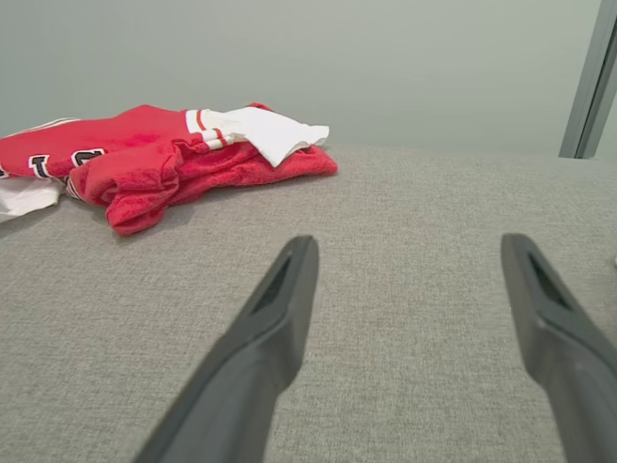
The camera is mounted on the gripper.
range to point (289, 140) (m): 0.380
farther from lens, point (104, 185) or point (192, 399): point (104, 185)
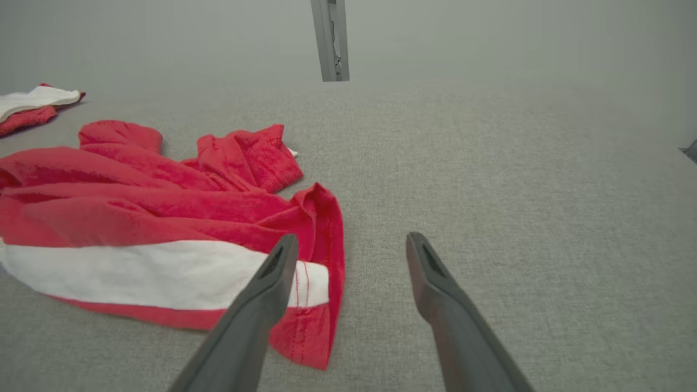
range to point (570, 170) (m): 0.220
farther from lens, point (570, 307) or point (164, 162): point (164, 162)
